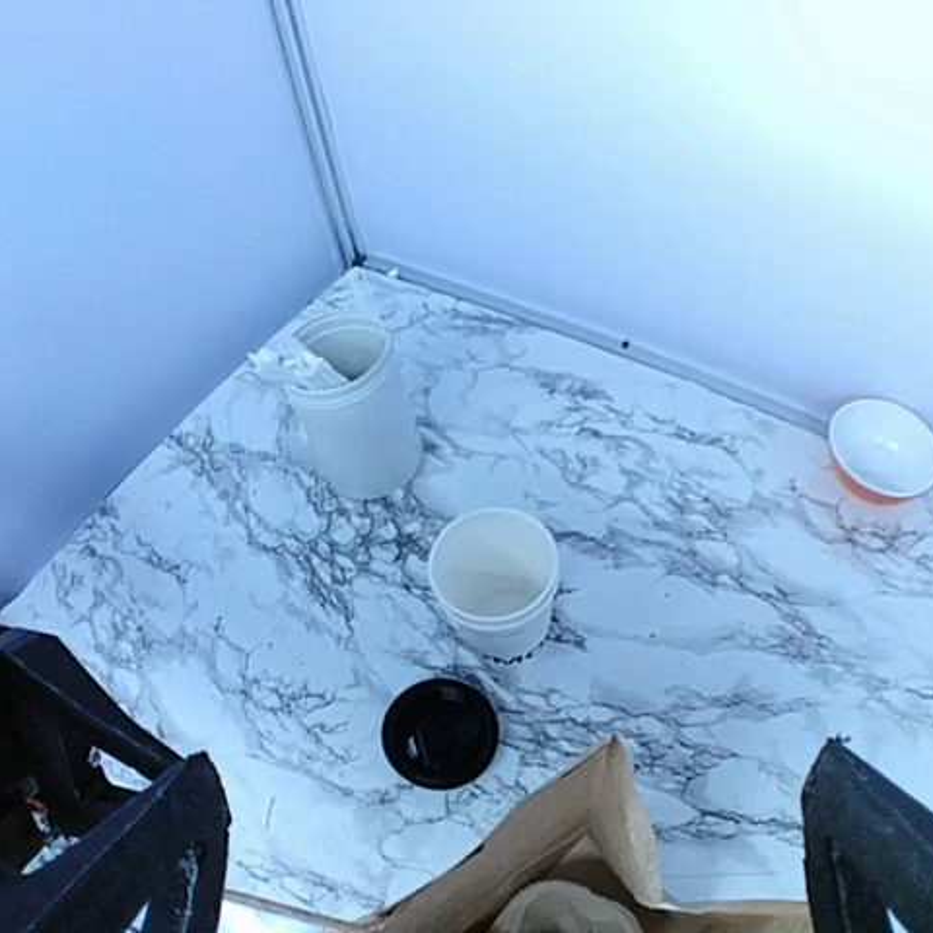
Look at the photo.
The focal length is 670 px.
- How far do the arm's fingertips sit from the black lid at column 440, row 727?
- ~43.0 cm
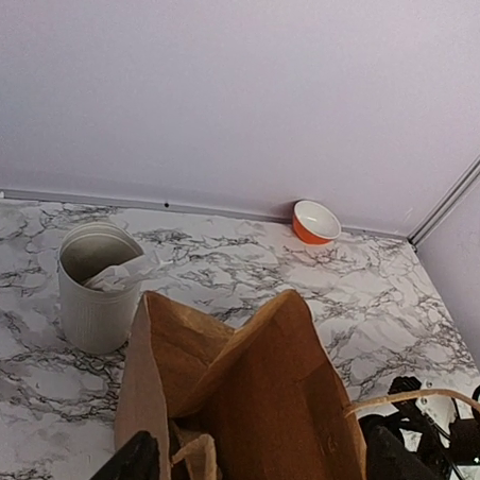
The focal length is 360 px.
- How far do the arm's fingertips sit from the white ribbed canister at column 97, row 318?
- ~35.5 cm
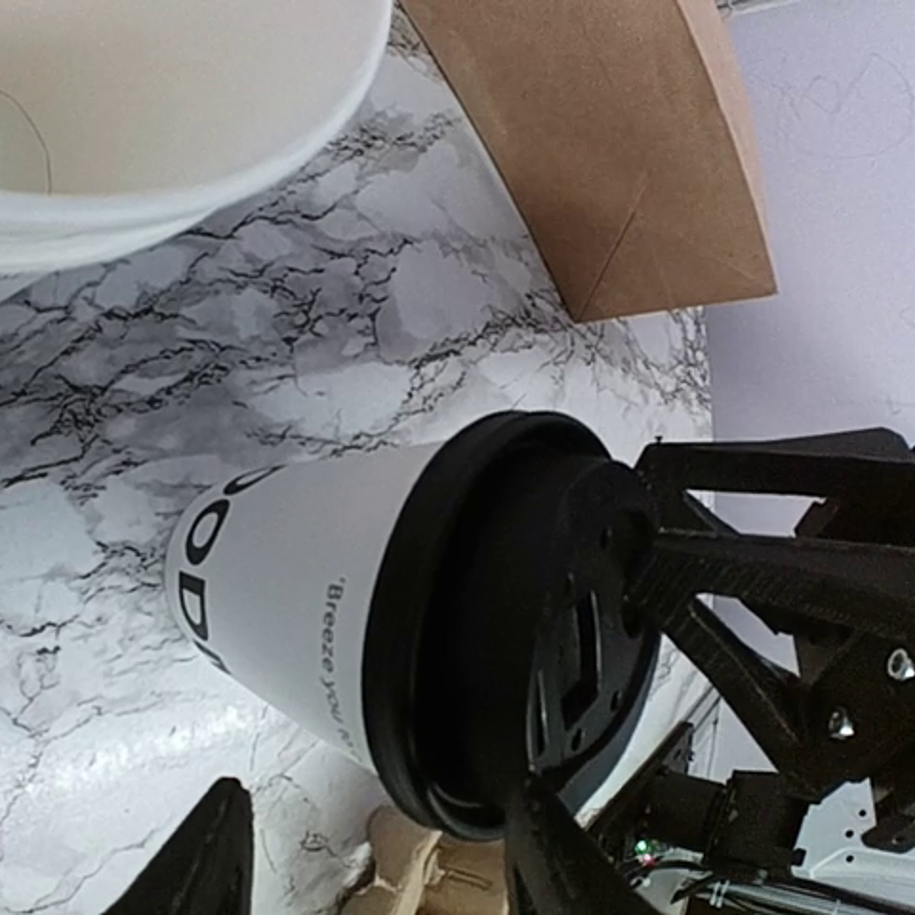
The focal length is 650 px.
- How far do the arm's fingertips sit from the black lid at column 506, row 662?
- ~3.1 cm
